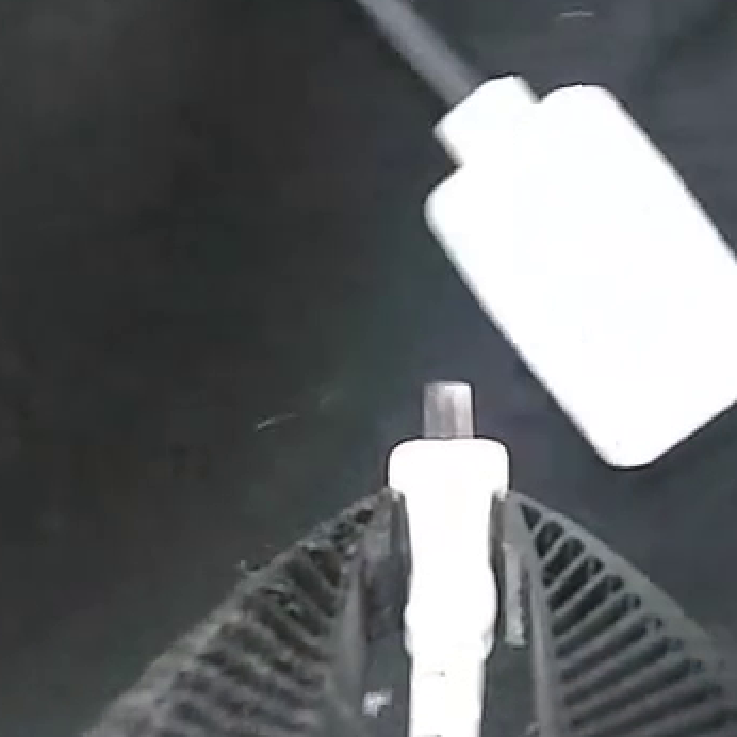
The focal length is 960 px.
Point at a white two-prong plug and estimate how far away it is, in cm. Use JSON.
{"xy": [448, 569], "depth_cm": 12.2}
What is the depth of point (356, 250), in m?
0.152
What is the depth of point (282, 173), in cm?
14.9
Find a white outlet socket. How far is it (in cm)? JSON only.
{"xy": [610, 305], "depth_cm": 14.0}
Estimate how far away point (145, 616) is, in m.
0.164
